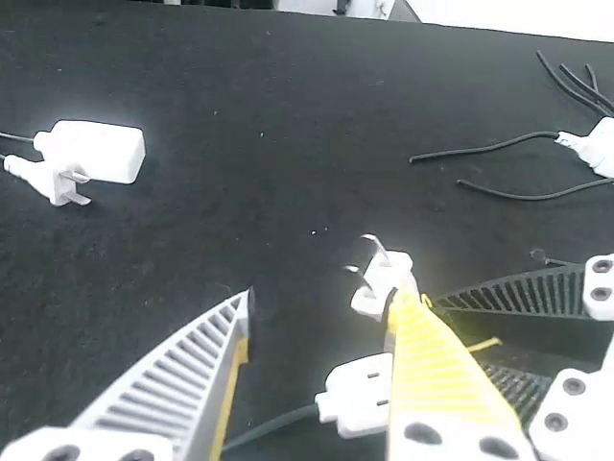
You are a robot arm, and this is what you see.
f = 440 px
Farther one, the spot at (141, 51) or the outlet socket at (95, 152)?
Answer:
I'd go with the spot at (141, 51).
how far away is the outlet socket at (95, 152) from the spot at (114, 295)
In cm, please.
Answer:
approx 8.2 cm
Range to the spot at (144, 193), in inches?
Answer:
10.1 in or so.
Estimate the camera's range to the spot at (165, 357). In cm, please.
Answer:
I'd say 9.1 cm.
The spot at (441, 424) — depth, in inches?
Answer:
Maybe 2.9 in.
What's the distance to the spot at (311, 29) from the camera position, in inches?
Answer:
Around 16.0 in.
